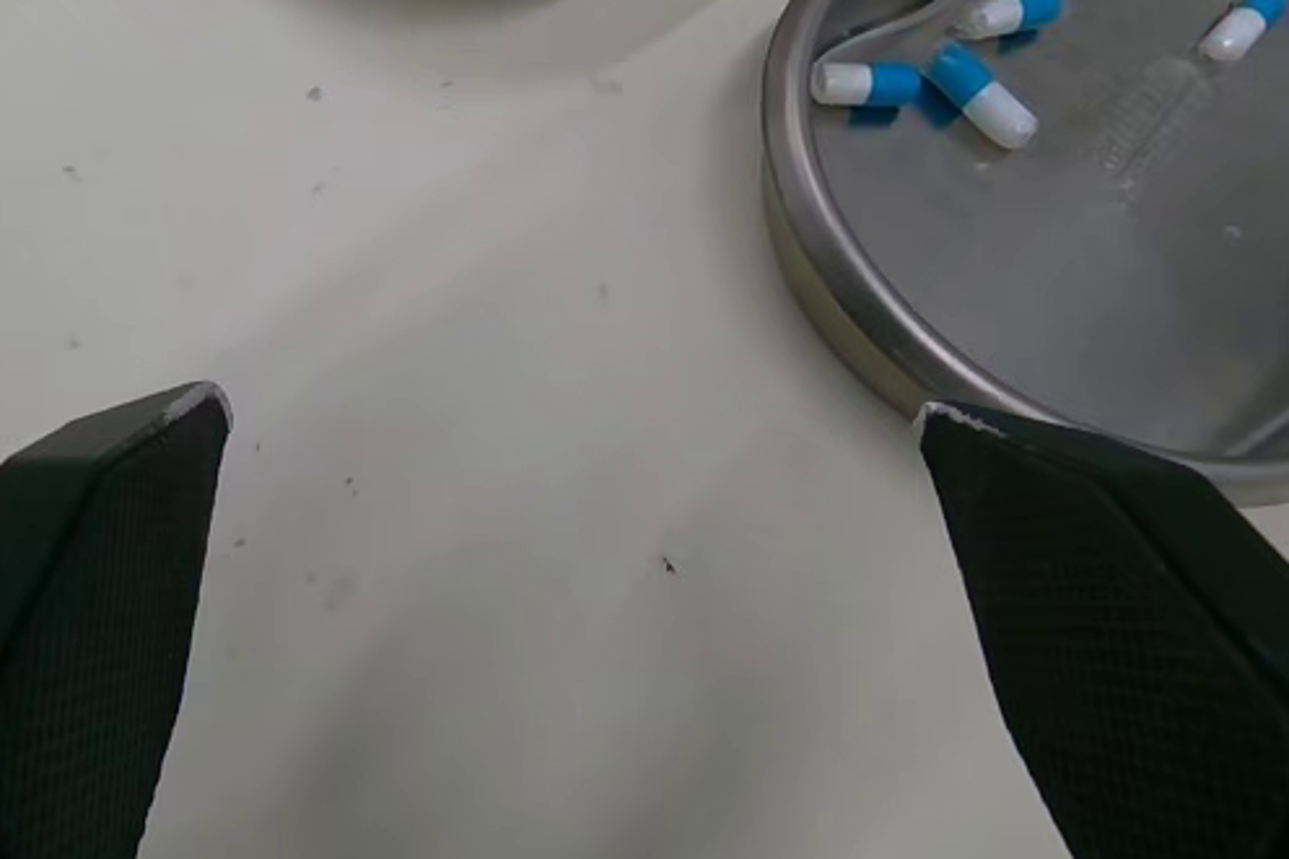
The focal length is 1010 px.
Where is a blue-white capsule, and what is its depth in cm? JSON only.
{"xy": [958, 71], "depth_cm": 17.9}
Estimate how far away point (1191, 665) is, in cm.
6.3
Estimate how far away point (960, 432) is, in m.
0.10
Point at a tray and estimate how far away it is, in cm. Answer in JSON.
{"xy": [1119, 278], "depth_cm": 18.1}
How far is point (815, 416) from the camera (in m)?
0.17
